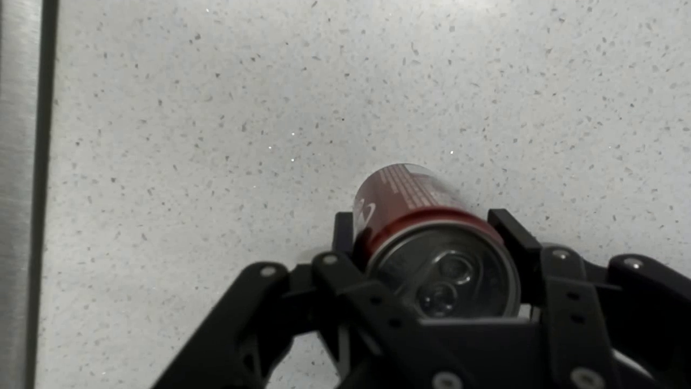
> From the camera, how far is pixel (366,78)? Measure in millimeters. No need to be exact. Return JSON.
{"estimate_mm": 218}
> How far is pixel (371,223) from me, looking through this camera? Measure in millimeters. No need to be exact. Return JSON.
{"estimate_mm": 146}
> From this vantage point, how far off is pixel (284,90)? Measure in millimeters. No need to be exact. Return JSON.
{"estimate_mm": 219}
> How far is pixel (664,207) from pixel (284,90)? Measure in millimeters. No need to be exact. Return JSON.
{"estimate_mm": 234}
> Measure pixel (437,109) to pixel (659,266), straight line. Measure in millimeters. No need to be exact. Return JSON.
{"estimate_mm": 133}
